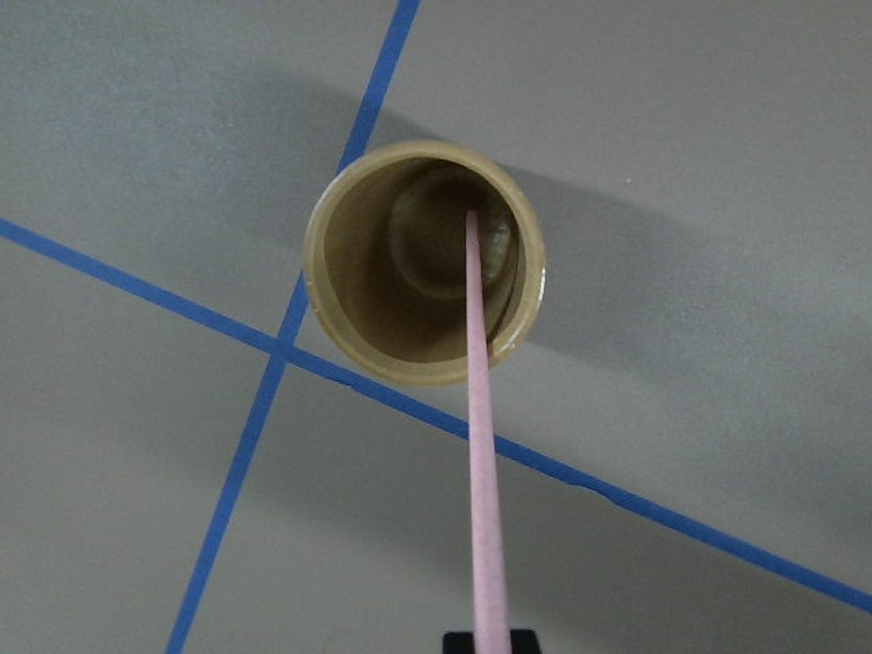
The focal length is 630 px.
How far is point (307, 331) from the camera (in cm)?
35.0
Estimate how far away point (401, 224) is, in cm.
31.2
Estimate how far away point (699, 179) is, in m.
0.312
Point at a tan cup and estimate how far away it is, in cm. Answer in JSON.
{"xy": [398, 258], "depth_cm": 31.4}
